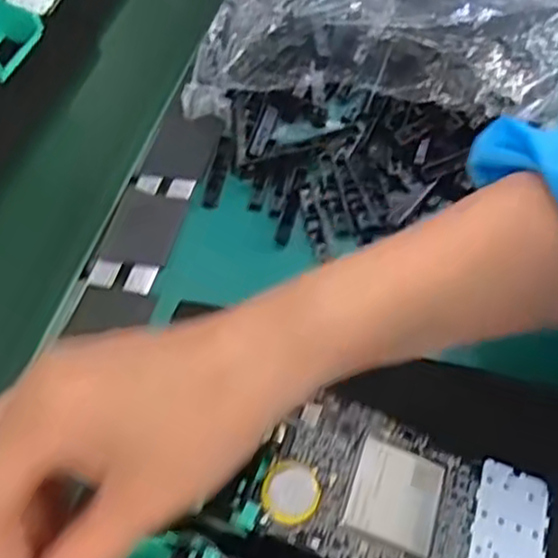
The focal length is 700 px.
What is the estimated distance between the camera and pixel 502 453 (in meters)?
0.383

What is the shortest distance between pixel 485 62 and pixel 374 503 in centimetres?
30.6

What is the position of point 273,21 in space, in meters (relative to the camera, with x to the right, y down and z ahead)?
(-0.004, -0.190, 0.505)

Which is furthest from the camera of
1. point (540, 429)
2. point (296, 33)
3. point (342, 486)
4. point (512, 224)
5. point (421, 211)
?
point (296, 33)

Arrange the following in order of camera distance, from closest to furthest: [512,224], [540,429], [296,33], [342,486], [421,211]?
[512,224] < [342,486] < [540,429] < [421,211] < [296,33]

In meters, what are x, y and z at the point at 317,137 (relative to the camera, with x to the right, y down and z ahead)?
(0.027, -0.100, 0.490)

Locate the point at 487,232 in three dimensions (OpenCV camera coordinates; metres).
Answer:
(0.085, -0.019, 0.280)

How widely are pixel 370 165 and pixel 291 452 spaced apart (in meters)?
0.229

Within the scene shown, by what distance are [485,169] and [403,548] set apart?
178 millimetres

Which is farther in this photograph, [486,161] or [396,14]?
[396,14]

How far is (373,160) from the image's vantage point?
1.554 feet

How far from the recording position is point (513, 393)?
37.3cm

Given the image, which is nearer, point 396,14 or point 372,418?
point 372,418

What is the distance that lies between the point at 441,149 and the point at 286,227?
129mm

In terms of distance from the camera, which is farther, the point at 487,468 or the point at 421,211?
the point at 421,211

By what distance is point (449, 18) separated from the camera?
465mm

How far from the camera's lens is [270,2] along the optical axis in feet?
1.714

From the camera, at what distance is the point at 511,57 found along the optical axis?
0.463 m

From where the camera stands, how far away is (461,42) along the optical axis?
464 millimetres

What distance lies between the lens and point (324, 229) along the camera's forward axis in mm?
450

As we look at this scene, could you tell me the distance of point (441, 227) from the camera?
28.0 cm

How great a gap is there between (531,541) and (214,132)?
0.329 meters

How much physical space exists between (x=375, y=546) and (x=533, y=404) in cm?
12.7
